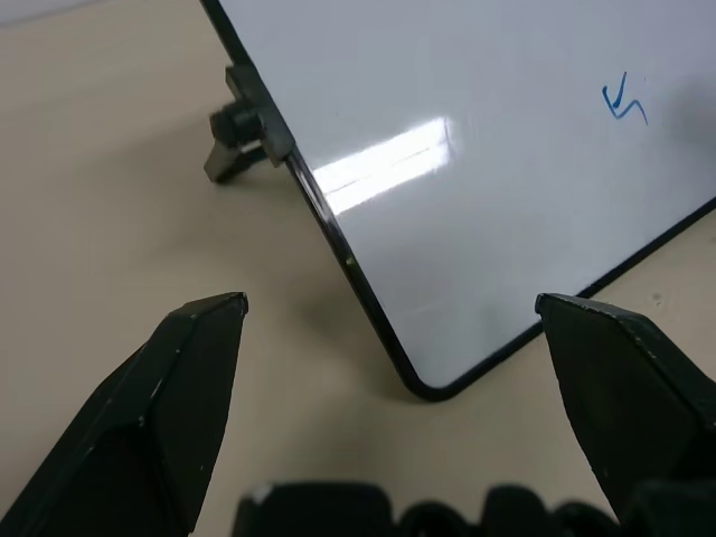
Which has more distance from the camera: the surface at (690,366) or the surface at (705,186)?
the surface at (705,186)
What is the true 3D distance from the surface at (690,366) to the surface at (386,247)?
3.3 in
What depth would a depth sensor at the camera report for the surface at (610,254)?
6.7 in
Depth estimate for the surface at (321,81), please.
5.3 in
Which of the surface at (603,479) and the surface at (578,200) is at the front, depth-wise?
the surface at (603,479)
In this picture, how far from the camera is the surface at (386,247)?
5.3 in
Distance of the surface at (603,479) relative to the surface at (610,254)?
4.6 in
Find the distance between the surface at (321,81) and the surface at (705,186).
7.1 in
